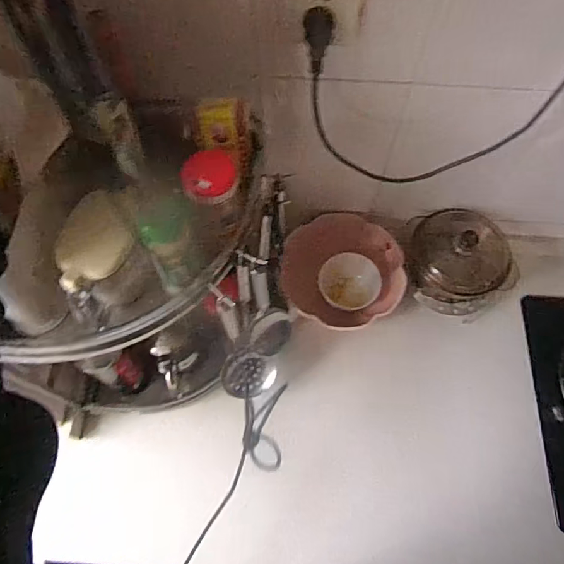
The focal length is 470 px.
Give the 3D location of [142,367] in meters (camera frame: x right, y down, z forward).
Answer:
(-0.227, 0.140, 0.763)

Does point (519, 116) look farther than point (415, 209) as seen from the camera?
No

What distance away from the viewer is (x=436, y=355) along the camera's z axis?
85.8 centimetres

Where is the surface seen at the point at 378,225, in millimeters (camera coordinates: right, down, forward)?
(180, -105, 871)

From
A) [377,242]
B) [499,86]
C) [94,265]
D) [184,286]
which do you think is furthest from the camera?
[377,242]

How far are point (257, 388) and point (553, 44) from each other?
0.611 meters

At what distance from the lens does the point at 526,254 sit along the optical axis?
1.081 metres

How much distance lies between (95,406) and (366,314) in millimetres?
505

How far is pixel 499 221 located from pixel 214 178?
877 millimetres

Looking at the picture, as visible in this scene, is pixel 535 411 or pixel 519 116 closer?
pixel 519 116

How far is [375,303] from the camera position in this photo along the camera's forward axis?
86.5cm

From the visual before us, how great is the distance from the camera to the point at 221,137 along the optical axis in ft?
1.649

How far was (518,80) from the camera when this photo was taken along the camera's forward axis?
57.0 cm

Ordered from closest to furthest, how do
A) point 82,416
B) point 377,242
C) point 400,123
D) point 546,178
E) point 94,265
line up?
1. point 94,265
2. point 400,123
3. point 82,416
4. point 377,242
5. point 546,178

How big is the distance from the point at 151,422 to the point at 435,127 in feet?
2.116

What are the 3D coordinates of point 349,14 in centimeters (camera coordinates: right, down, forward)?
(7.4, -29.4, 51.3)

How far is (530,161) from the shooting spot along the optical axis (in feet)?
4.002

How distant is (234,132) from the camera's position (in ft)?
1.629

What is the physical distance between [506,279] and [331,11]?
54.4cm

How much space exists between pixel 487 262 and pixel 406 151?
259 millimetres

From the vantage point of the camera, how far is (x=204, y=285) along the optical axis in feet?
1.629

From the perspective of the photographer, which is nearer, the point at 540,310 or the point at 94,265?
the point at 94,265

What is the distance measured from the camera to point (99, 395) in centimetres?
80.4
